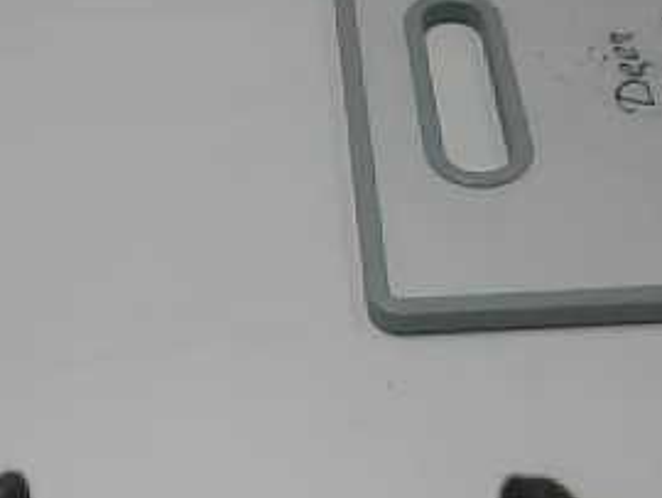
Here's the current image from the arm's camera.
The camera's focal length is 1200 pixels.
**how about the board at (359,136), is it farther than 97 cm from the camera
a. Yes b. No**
b

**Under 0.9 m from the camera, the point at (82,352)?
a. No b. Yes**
b

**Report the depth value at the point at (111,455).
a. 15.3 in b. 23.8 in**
a

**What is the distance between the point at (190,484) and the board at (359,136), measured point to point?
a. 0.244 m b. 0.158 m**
b

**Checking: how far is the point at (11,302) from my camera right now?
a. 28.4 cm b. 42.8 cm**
b

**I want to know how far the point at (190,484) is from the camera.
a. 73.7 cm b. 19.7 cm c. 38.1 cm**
c

